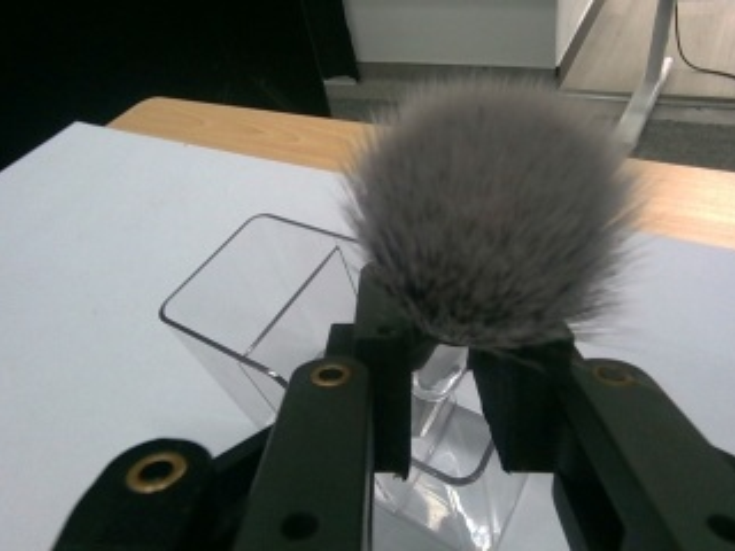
- Which is the far one, point [134, 412] or point [8, 47]?
= point [8, 47]
- Calculate the distance from point [134, 412] to point [240, 150]. [meters] Digits only.
= 0.301
- Give the depth of point [313, 290] relative to the camera. [meters] Digits only.
= 0.193
- Please tell me the depth of point [632, 308] as seen from the camera. [meters] Digits only.
= 0.257
- Give me the range from the camera to point [538, 76]. [meters] Digits only.
= 1.657
- How far from the camera would you say point [240, 150] is, in meters? Digits only.
= 0.510
- How far away from the viewer does point [717, 102] sit, in meters? Digits only.
= 1.448
- What's the spatial distance between point [8, 47] and point [538, 76], in meters? Digits only.
= 1.452
